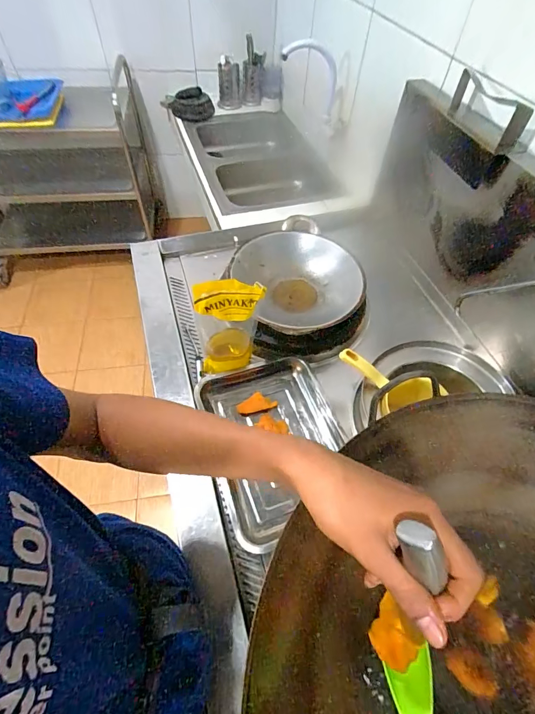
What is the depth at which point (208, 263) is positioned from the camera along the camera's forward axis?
1.052m

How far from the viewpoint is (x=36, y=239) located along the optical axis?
173.4 cm

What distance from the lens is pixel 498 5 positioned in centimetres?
69.9

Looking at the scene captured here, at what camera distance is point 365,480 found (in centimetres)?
28.1

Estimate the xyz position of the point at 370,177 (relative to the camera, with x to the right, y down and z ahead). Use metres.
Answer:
(0.462, -0.807, 1.635)

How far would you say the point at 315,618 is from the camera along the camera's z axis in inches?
17.76

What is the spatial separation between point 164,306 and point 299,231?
1.327 feet

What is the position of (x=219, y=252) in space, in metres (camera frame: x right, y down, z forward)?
(-0.133, -0.294, 1.036)

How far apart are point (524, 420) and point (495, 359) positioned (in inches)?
13.50

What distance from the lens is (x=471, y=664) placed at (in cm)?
49.2

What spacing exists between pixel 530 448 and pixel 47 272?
1.987m

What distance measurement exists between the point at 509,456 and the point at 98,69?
6.294 feet

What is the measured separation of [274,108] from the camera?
163.1cm

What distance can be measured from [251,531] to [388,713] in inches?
11.05

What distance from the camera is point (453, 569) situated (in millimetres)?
249

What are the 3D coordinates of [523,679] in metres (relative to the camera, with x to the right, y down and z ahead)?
(0.323, 0.405, 0.480)

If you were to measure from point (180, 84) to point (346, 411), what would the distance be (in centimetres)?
147.7

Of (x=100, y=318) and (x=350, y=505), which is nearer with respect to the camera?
(x=350, y=505)

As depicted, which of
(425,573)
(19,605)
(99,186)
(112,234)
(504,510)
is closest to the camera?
(19,605)

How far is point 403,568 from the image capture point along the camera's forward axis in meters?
0.251

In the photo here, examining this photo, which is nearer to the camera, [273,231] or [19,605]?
[19,605]

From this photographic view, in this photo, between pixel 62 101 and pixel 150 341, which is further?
pixel 62 101

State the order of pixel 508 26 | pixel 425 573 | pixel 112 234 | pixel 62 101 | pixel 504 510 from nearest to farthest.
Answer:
pixel 425 573 < pixel 504 510 < pixel 508 26 < pixel 62 101 < pixel 112 234
